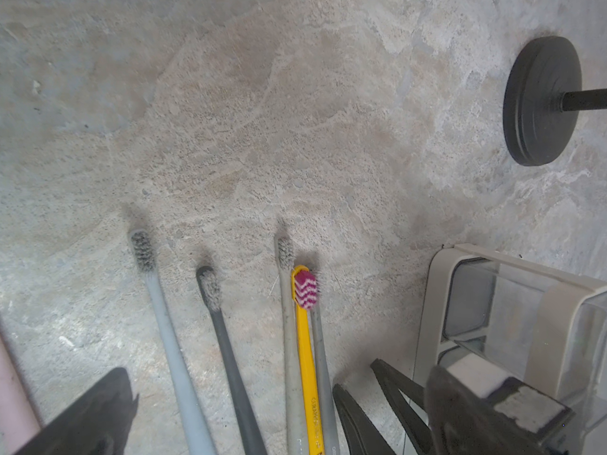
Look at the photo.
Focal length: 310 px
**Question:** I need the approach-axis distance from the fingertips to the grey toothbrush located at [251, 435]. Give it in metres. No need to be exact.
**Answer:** 0.06

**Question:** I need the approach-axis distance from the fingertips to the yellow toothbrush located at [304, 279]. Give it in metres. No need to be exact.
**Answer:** 0.09

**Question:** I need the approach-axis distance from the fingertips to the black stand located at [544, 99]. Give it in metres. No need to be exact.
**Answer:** 0.23

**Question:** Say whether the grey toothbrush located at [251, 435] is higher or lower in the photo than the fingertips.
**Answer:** lower

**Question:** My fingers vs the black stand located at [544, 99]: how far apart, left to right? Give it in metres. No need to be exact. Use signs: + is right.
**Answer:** 0.24

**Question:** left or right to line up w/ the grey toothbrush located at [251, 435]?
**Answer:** left

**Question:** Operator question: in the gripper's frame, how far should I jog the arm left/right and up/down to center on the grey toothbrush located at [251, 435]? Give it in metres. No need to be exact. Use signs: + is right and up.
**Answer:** -0.02, -0.13

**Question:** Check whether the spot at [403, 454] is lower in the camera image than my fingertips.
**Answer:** yes

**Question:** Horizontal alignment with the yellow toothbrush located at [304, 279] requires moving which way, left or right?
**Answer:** right

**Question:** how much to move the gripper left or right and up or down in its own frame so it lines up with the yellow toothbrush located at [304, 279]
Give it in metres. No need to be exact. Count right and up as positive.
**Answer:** 0.01, -0.04

